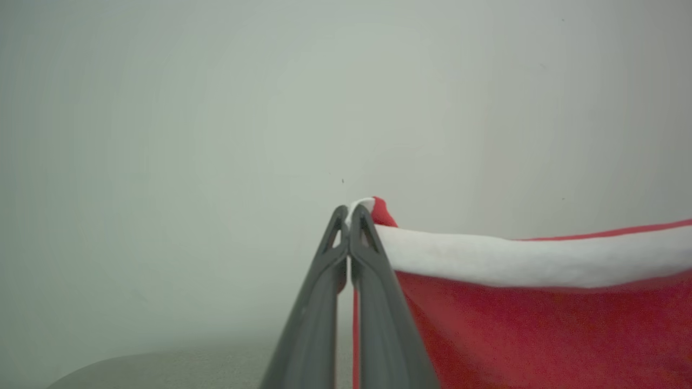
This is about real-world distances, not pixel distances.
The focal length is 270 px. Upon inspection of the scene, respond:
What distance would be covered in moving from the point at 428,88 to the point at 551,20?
0.332 metres

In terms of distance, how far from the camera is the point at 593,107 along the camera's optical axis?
1.964 ft

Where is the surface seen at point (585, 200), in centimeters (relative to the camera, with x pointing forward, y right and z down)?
(62.9, 60.0, 3.0)

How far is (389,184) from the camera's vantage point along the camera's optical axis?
54.4 cm

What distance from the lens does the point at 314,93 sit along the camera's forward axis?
19.59 inches

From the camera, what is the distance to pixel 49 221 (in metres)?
0.459

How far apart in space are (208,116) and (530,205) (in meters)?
0.712

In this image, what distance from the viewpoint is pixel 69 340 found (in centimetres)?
49.1

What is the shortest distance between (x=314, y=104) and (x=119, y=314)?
55.9 cm

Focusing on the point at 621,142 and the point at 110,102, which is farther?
the point at 621,142

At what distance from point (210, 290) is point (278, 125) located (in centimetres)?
35.3

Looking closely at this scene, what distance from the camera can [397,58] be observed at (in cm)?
51.1

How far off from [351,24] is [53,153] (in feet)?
1.919

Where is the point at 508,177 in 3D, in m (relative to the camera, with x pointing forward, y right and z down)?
(0.586, 0.373, -0.024)

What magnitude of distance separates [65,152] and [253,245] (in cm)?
37.1

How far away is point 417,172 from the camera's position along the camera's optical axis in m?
0.550

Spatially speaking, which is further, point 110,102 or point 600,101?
point 600,101

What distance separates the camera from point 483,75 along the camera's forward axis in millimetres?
543

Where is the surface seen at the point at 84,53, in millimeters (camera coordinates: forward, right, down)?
(435, -449, -235)

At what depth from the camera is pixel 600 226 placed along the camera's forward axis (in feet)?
2.121
